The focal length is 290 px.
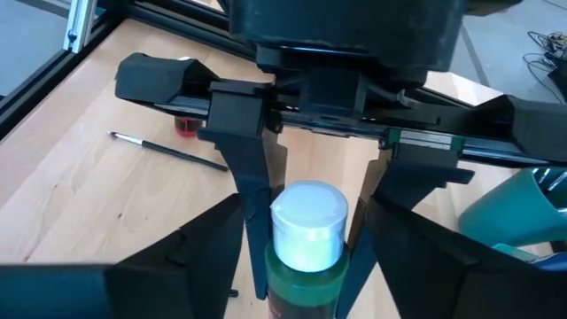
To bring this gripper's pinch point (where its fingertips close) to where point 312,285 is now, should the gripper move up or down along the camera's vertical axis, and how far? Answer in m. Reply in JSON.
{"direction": "down", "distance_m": 0.025}

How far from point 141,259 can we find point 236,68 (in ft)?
1.381

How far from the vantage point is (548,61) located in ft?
9.748

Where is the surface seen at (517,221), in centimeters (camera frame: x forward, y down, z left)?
(31.7, 7.2, -26.2)

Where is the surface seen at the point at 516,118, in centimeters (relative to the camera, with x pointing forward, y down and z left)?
(9.0, -1.2, -7.4)

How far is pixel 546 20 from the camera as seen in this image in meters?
3.604

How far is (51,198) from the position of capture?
278 millimetres

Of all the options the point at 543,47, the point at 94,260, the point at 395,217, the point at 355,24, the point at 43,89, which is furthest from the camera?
the point at 543,47

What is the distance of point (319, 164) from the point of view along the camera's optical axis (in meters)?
0.389

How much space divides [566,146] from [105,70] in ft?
1.471

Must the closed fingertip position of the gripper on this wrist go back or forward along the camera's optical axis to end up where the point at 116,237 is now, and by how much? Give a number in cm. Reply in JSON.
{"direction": "forward", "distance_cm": 16.5}

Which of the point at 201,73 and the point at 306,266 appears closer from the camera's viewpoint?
the point at 306,266

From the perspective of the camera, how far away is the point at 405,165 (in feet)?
0.327

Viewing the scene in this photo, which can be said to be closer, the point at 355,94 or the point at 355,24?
the point at 355,24

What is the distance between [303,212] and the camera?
96 millimetres

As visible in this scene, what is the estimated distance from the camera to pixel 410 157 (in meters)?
0.102

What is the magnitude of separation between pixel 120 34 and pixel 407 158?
0.466 m

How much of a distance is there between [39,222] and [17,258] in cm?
3.2

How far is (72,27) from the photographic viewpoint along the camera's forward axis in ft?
1.225

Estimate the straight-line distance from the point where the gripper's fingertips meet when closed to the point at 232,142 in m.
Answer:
0.038

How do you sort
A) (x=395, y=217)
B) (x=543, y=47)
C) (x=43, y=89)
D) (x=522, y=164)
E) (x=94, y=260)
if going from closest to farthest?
(x=395, y=217) < (x=522, y=164) < (x=94, y=260) < (x=43, y=89) < (x=543, y=47)

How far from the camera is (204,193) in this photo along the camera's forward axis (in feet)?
1.057

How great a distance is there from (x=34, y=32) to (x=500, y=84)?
9.942 feet

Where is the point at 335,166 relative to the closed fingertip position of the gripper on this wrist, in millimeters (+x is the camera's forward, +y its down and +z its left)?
(285, -7, -62)

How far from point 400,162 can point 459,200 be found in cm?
39.6

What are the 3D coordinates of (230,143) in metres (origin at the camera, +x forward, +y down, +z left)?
(0.110, -0.006, 0.020)

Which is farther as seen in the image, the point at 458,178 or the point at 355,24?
the point at 458,178
